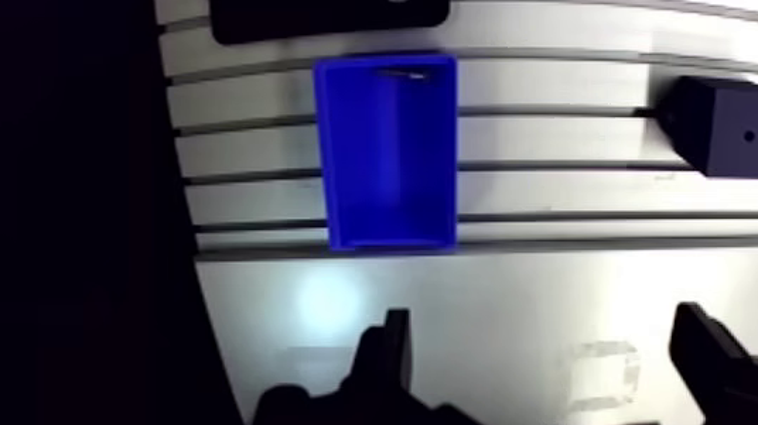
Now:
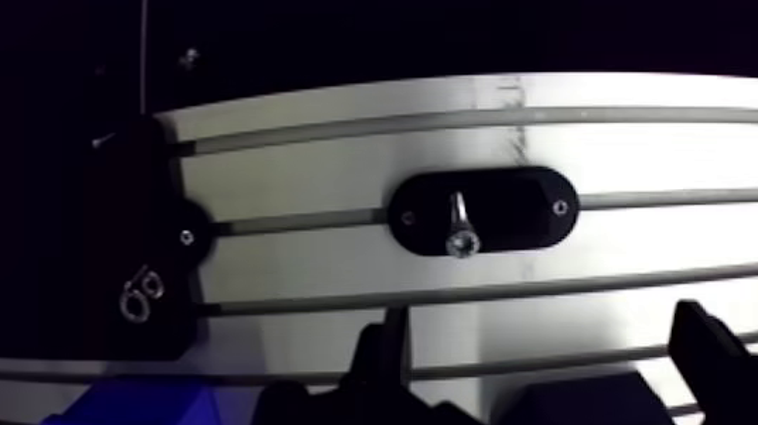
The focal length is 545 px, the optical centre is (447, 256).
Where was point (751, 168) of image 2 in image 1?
out of view
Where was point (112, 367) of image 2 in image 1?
[355, 45]
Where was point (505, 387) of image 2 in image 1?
[666, 75]
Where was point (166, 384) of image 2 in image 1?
[411, 53]
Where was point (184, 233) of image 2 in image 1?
out of view
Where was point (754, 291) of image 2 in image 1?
out of view
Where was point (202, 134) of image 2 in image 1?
out of view
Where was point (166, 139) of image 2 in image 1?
out of view
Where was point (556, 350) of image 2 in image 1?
[699, 53]
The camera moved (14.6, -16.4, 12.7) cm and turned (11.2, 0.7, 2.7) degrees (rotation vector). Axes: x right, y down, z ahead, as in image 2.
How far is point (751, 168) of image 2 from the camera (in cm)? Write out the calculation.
Same point in image 1: out of view, so can't triangulate
Depth by eye ≈ 29.7 cm
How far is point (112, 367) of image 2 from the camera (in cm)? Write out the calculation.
Same point in image 1: (355, 45)
Lens distortion: too large to triangulate
Depth by eye ≈ 32.3 cm
